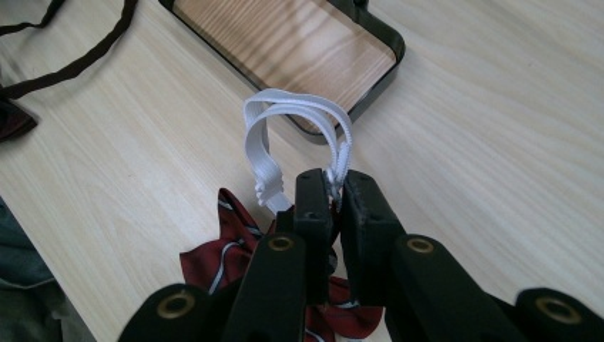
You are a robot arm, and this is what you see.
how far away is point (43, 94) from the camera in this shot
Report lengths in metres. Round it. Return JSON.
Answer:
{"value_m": 0.29}
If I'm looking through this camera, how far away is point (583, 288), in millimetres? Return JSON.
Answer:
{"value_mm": 201}
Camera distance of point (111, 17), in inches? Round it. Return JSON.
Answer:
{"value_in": 12}
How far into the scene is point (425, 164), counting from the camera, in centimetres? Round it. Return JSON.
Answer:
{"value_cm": 23}
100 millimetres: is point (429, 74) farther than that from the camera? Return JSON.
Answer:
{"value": true}
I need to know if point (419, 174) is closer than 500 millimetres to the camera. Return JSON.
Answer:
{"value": true}
